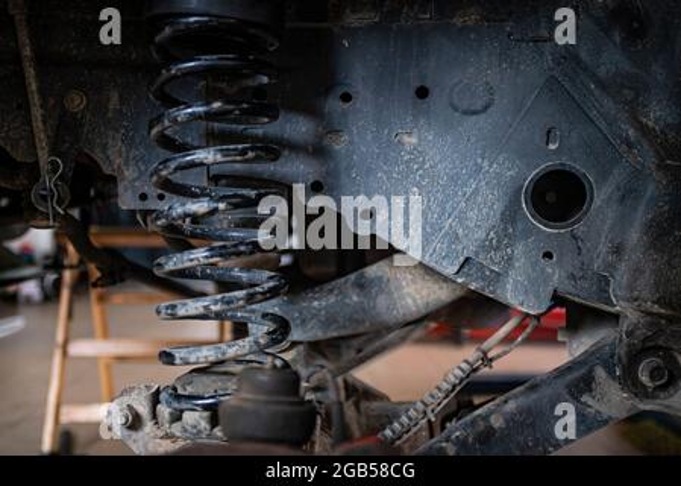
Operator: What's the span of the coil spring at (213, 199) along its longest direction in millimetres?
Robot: 382
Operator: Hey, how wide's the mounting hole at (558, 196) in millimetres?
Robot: 70
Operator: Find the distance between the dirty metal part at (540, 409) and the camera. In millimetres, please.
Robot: 1013
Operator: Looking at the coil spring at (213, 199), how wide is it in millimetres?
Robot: 124
